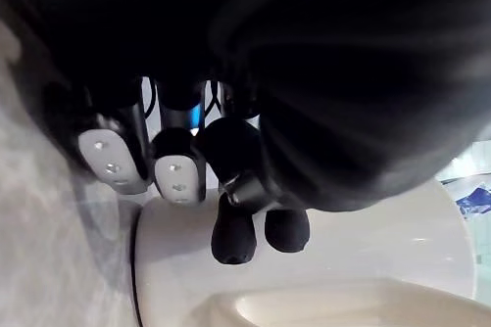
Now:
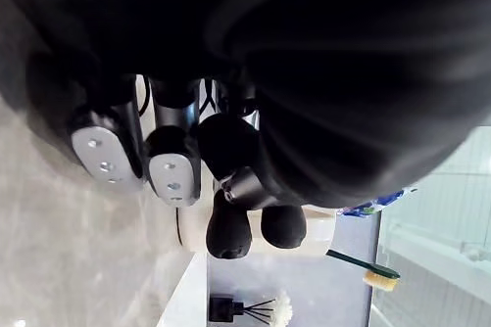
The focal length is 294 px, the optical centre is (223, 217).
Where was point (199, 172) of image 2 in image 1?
on the gripper
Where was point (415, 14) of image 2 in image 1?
on the gripper
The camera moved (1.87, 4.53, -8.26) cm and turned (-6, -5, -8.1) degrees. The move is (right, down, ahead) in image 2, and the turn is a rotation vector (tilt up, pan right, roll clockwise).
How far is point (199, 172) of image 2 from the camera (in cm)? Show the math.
Same point in image 1: it moves with the camera, so can't triangulate
Depth by eye ≈ 9.7 cm
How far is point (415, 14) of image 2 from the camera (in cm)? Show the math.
Same point in image 1: it moves with the camera, so can't triangulate
Depth by eye ≈ 4.1 cm
